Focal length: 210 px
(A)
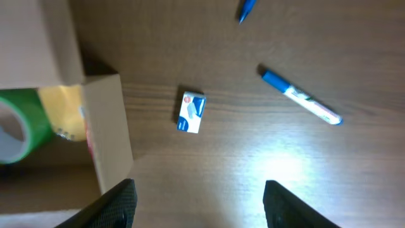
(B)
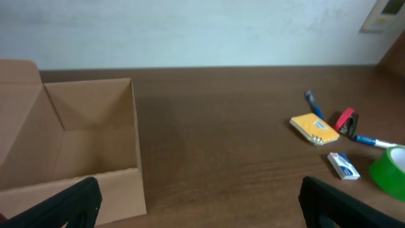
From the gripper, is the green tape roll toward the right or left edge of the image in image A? Left.
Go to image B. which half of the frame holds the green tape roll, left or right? Right.
